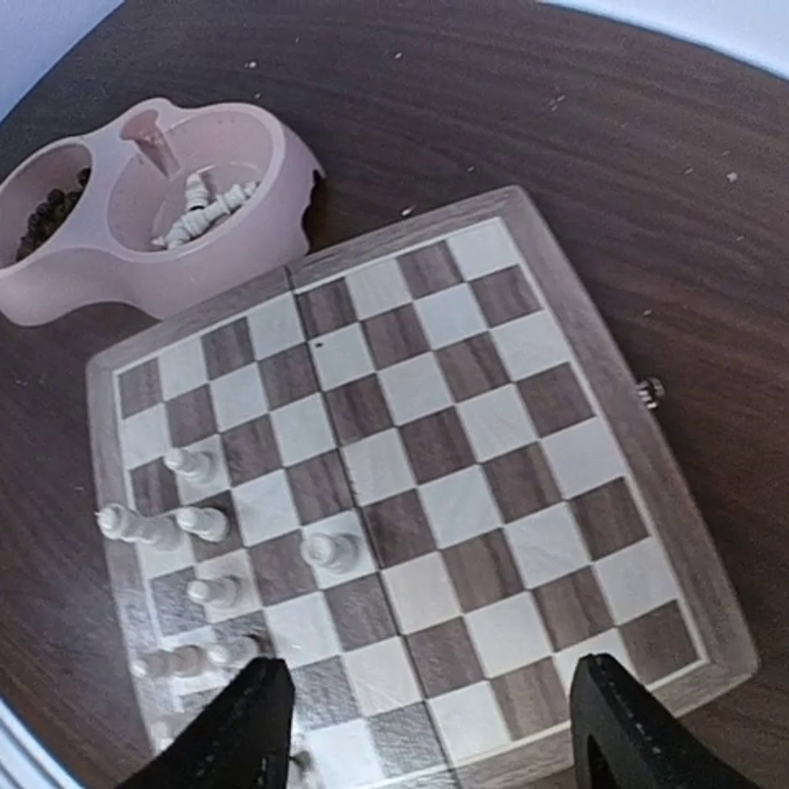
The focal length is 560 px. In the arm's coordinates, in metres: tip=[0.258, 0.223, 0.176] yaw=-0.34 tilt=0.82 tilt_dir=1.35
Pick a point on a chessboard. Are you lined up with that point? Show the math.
Chessboard: pixel (416, 398)
Where the gripper would land if it went straight down: (476, 646)
Offset right in the picture ~ -0.024 m
Offset up in the picture ~ 0.116 m
Picture right, in the arm's axes = (cos(yaw), sin(yaw)) = (cos(-0.34), sin(-0.34)) = (0.943, -0.333)
Picture up, in the arm's axes = (-sin(yaw), cos(yaw)) = (0.333, 0.943)
Move = offset right * picture right + offset up * picture up = -0.024 * (0.943, -0.333) + 0.116 * (0.333, 0.943) = (0.016, 0.117) m
Target = tip + move = (0.258, 0.223) + (0.016, 0.117) = (0.274, 0.340) m
Length of the move = sqrt(0.016**2 + 0.117**2) = 0.118 m
Lined up (within 0.02 m)? 0.118 >= 0.02, so no
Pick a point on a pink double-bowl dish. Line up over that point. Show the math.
Pink double-bowl dish: pixel (97, 258)
Where the gripper would land if it went straight down: (476, 646)
Offset right in the picture ~ -0.227 m
Offset up in the picture ~ 0.219 m
Picture right, in the arm's axes = (cos(yaw), sin(yaw)) = (cos(-0.34), sin(-0.34)) = (0.943, -0.333)
Picture up, in the arm's axes = (-sin(yaw), cos(yaw)) = (0.333, 0.943)
Move = offset right * picture right + offset up * picture up = -0.227 * (0.943, -0.333) + 0.219 * (0.333, 0.943) = (-0.141, 0.282) m
Target = tip + move = (0.258, 0.223) + (-0.141, 0.282) = (0.117, 0.505) m
Length of the move = sqrt((-0.141)**2 + 0.282**2) = 0.315 m
Lined up before the move (within 0.02 m)? 0.315 >= 0.02, so no
